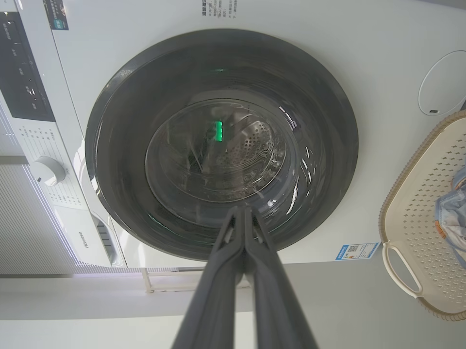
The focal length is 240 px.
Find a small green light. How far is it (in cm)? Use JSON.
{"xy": [218, 131], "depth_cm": 44.8}
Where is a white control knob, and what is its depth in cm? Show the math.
Pixel: (47, 170)
Edge pixels: (36, 160), (59, 182)
Size in pixels = √((59 - 36)² + (182 - 160)²) = 32 px
True size ≈ 5.2 cm
Depth = focal length · true size / size in pixels = 240 · 5.2 / 32 = 39.0 cm
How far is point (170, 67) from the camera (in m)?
0.317
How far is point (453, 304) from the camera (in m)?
0.355
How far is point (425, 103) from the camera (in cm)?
41.4
